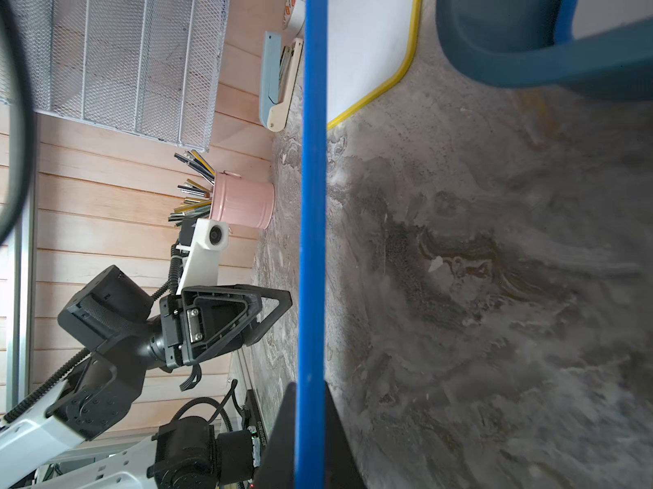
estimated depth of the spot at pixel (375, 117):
26.3 cm
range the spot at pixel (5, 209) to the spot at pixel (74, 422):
43.7 cm
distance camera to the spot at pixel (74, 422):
25.1 cm
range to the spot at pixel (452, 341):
17.0 cm
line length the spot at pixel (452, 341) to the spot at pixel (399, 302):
4.8 cm
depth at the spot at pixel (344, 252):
28.8 cm
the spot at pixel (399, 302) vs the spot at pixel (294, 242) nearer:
the spot at pixel (399, 302)
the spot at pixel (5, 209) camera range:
44.5 cm
